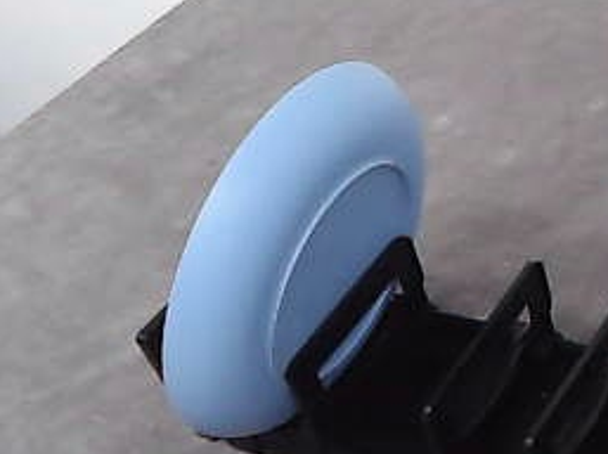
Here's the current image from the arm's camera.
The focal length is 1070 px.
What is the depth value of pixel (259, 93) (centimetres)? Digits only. 92
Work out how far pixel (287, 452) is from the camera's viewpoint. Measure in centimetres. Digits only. 56
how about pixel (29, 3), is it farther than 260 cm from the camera no
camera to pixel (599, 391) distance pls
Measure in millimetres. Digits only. 491
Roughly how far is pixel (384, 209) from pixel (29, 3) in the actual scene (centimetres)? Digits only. 105
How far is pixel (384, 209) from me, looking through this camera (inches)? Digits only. 21
